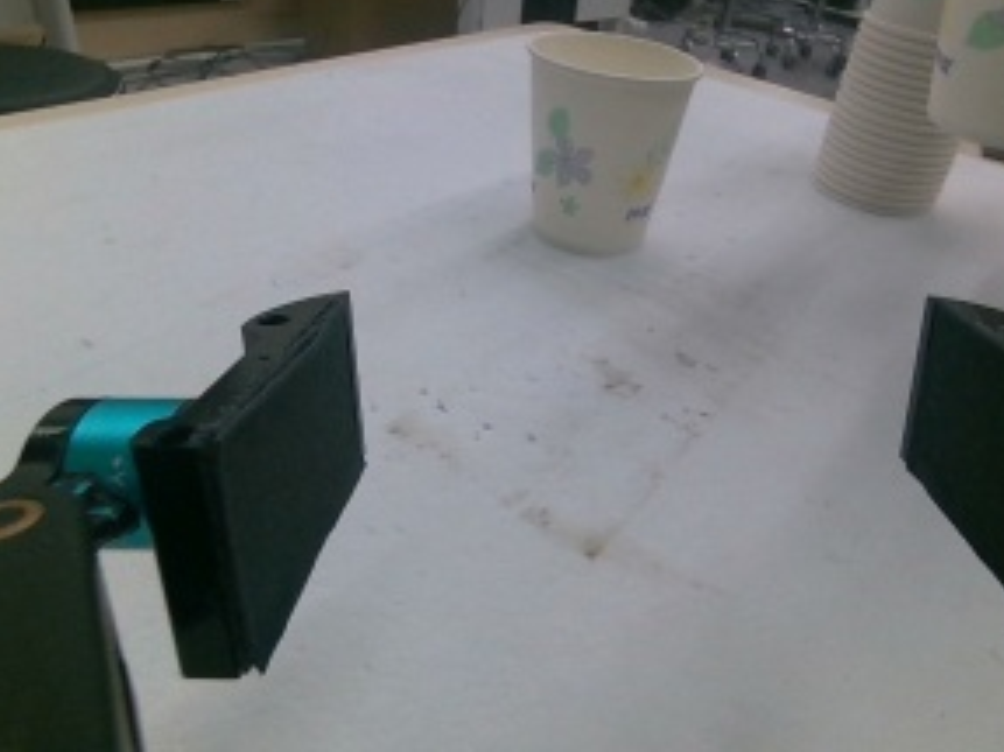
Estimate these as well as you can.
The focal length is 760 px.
distance from camera to the cup located at <610, 78>	285 millimeters
the cup located at <610, 78> grasp width	58 millimeters
approx. length of the cup located at <610, 78>	98 millimeters
